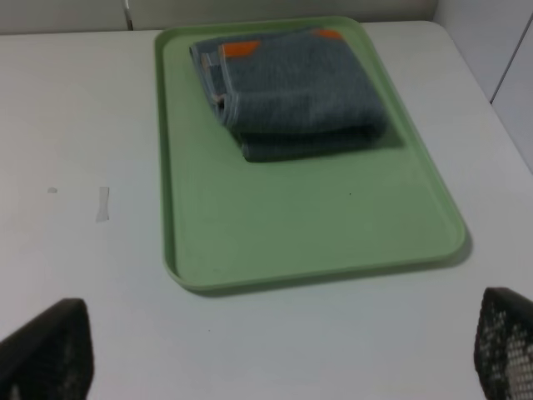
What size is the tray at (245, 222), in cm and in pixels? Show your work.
True size ≈ 26.7 cm
Opposite edges: (161, 161), (419, 138)
Size in the image = √((419 − 161)² + (161 − 138)²) = 259 px
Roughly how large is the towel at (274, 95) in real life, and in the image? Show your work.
True size ≈ 17.1 cm
Opposite edges: (209, 102), (372, 85)
Size in the image = √((372 − 209)² + (102 − 85)²) = 164 px
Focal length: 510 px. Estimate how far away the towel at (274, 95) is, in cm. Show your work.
Distance from the camera = focal length × true size ÷ size in the image = 510 × 17.1 ÷ 164 = 53.2 cm
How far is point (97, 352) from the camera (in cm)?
38.2
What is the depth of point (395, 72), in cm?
60.7
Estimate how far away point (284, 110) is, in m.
0.493
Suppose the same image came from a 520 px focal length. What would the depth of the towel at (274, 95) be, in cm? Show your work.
Distance from the camera = focal length × true size ÷ size in the image = 520 × 17.1 ÷ 164 = 54.2 cm
